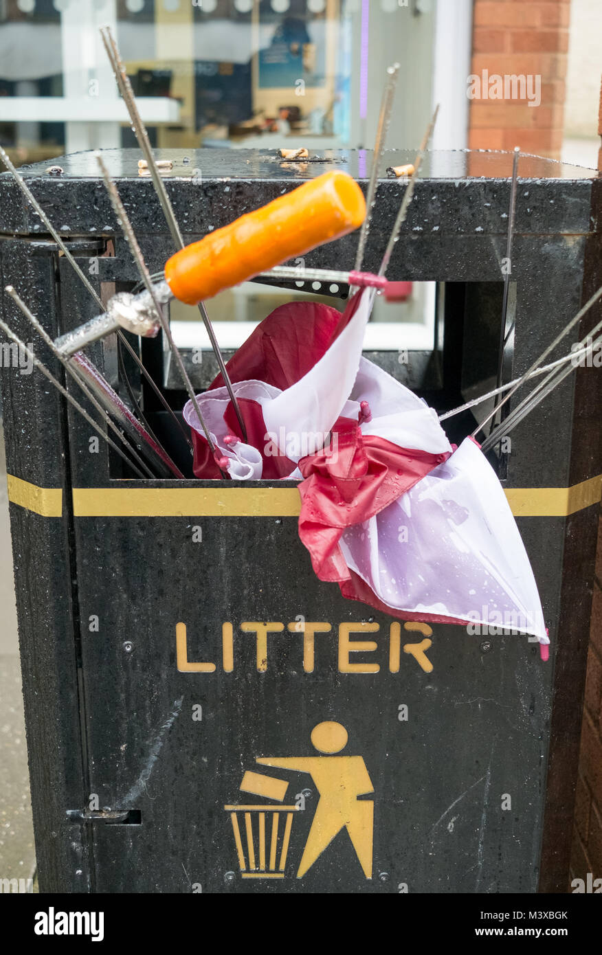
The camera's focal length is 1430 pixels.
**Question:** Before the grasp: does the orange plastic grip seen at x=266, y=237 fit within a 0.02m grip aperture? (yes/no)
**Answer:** No.

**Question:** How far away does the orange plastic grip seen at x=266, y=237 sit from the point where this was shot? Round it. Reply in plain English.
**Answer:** The depth is 0.9m.

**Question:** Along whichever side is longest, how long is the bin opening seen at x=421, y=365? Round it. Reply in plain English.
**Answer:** 0.4m end to end.

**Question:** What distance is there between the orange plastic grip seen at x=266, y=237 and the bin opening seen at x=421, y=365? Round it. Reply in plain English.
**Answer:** Roughly 0.7m.

